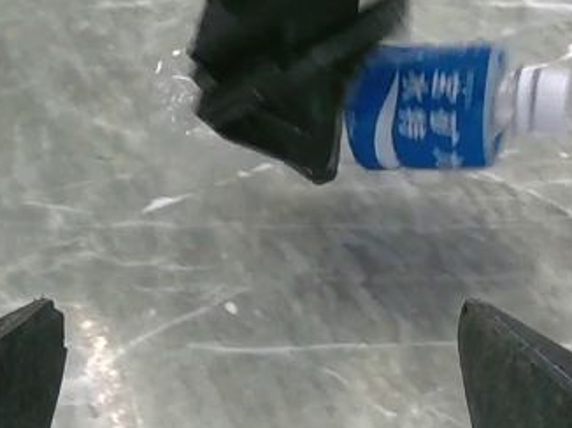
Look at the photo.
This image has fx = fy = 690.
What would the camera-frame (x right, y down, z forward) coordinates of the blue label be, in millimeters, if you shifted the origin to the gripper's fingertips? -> 68, -78, 167
